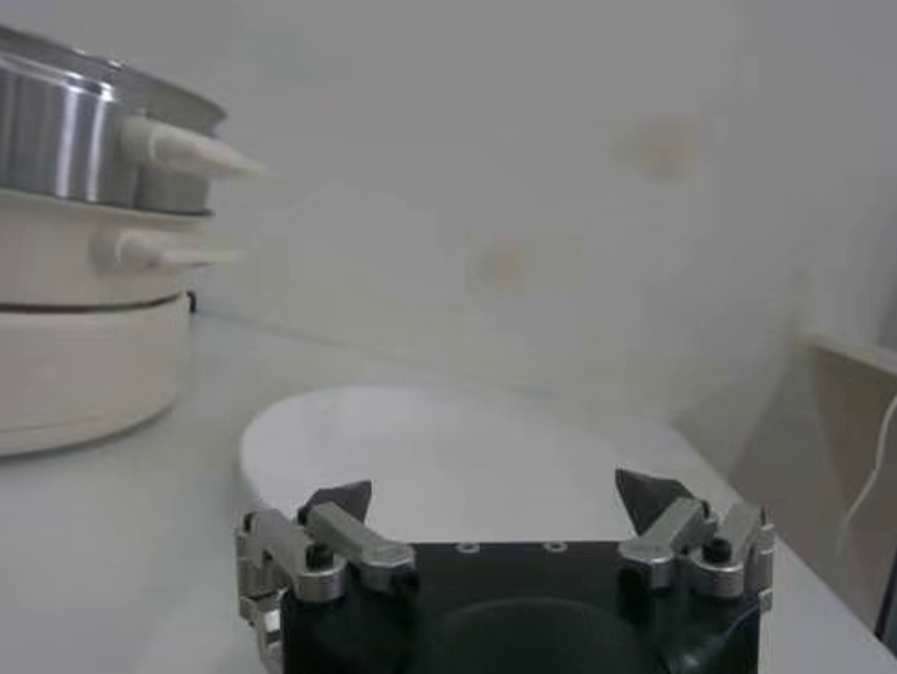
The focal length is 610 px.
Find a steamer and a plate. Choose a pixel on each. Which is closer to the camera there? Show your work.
Steamer: pixel (28, 275), depth ≈ 31.3 cm
Plate: pixel (431, 440), depth ≈ 50.2 cm
Comparison: 31.3 < 50.2
Answer: steamer
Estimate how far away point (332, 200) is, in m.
0.722
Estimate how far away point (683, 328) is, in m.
0.733
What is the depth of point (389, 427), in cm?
50.2
